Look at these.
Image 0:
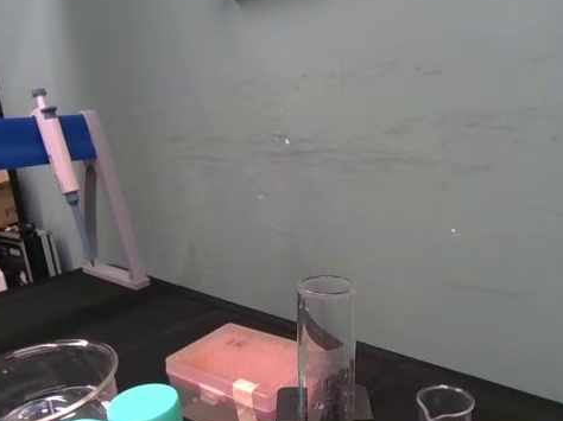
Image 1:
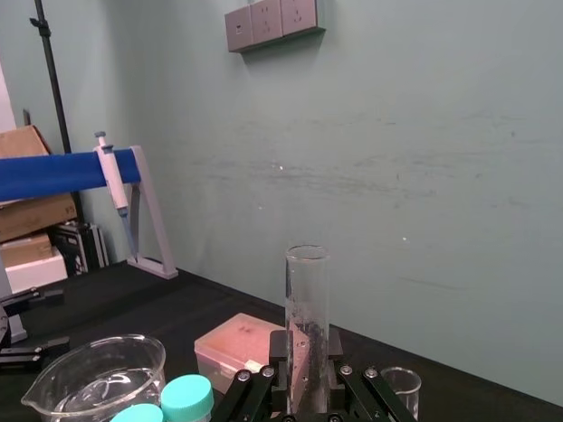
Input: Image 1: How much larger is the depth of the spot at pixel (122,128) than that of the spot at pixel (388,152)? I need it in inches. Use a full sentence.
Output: The spot at pixel (122,128) is farther from the camera than the spot at pixel (388,152) by 26.3 in.
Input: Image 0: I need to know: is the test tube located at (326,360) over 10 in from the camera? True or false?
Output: false
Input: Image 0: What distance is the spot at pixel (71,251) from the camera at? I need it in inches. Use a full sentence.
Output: From where the picture was taken, the spot at pixel (71,251) is about 66.2 in away.
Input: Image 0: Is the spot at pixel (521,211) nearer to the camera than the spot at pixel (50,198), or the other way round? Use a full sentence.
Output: Depth-wise, of the spot at pixel (50,198) and the spot at pixel (521,211), the nearer is the spot at pixel (521,211).
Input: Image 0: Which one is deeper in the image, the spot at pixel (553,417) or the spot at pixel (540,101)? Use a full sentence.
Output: Comparing the spot at pixel (553,417) and the spot at pixel (540,101), the more distant object is the spot at pixel (540,101).
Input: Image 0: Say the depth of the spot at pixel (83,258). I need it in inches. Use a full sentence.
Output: The spot at pixel (83,258) sits 64.1 in from the camera.
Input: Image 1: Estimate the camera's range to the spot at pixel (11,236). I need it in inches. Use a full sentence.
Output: The distance between the lens and the spot at pixel (11,236) is 63.1 in.
